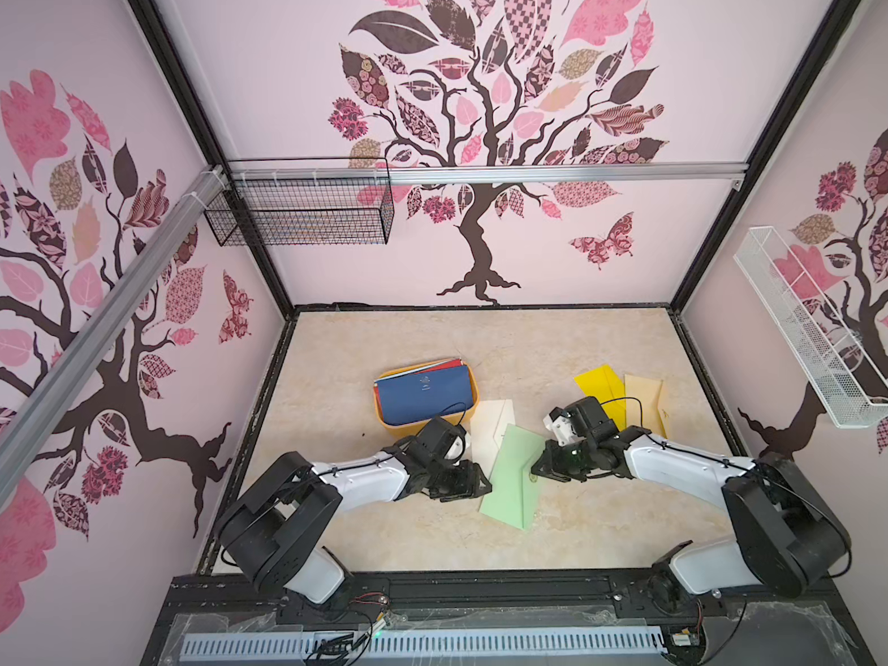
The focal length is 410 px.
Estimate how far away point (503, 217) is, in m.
1.071
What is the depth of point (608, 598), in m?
0.757
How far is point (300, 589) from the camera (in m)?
0.565
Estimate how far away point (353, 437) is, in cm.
97.4
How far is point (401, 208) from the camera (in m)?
1.053
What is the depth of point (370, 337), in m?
1.177
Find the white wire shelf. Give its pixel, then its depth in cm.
(803, 324), 82.3 cm
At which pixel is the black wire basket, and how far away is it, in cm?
(238, 216), 100.0 cm
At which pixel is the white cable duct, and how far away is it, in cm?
(348, 648), 68.9 cm
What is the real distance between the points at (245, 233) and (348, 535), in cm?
76.4
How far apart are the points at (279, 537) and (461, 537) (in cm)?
46.6
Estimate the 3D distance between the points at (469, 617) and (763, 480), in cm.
53.7
